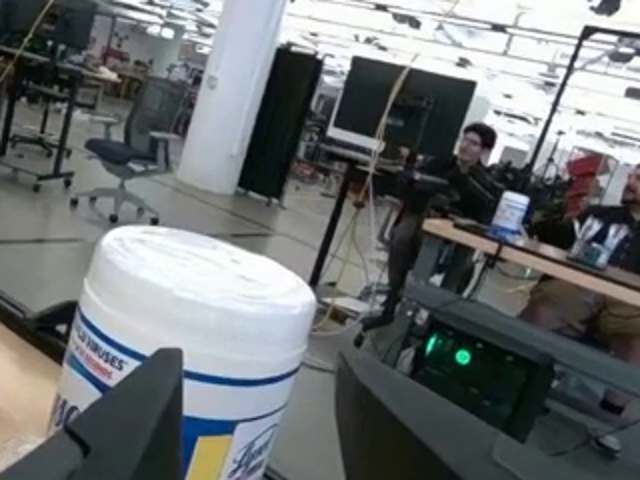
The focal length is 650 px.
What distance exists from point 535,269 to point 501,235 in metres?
0.29

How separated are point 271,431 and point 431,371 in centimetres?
274.6

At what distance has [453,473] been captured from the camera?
6.9 cm

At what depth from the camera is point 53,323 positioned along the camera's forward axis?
24.19 inches

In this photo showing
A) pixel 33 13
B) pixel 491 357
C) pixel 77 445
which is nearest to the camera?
pixel 77 445

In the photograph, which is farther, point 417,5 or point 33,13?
point 417,5

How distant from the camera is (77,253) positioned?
12.337 ft

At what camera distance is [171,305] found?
0.25 meters

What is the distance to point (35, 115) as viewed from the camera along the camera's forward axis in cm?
540.0

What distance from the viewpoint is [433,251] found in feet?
10.57

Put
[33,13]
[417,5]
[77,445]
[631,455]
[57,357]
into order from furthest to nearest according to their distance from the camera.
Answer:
1. [417,5]
2. [33,13]
3. [631,455]
4. [57,357]
5. [77,445]

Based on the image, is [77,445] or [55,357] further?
[55,357]

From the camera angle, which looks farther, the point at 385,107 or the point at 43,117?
the point at 43,117

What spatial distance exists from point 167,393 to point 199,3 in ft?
20.77

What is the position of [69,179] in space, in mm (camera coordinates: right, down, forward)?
(-2067, -510, 5114)

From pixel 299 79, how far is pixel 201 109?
95.9cm

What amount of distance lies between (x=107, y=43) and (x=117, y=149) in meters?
1.47

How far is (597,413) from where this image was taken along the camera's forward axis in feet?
11.61

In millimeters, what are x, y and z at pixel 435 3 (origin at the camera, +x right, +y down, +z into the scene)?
(923, -1987, 5803)

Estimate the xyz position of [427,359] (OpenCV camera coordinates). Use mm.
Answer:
(450, 523, 2962)

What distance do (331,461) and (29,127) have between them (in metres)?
4.33

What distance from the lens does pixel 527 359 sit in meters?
2.79

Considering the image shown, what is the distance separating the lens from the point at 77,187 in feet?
16.97
